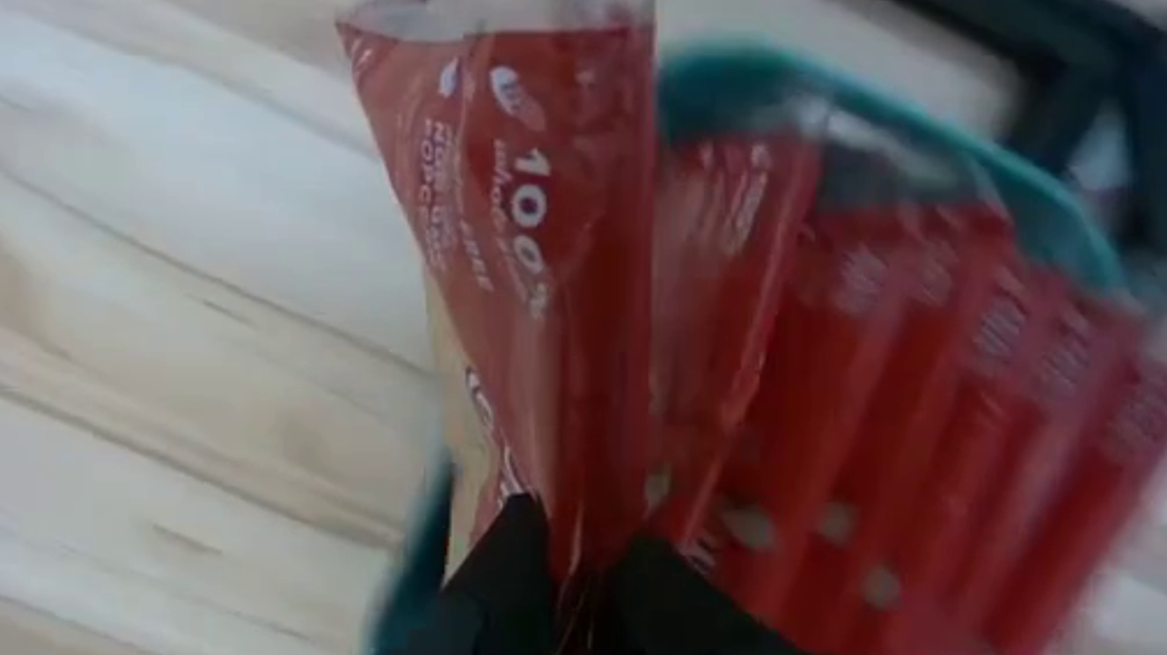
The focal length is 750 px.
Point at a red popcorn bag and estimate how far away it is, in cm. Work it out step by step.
Location: (1154, 399)
Edge pixels: (1079, 459), (1143, 497)
Apparent span = sqrt((1143 - 1079)**2 + (497 - 459)**2) = 74 px
True span ~ 1.7 cm
Depth = focal length * true span / apparent span = 750 * 1.7 / 74 = 17.2 cm
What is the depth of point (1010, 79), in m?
0.245
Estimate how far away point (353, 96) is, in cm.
24.9
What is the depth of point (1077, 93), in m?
0.232
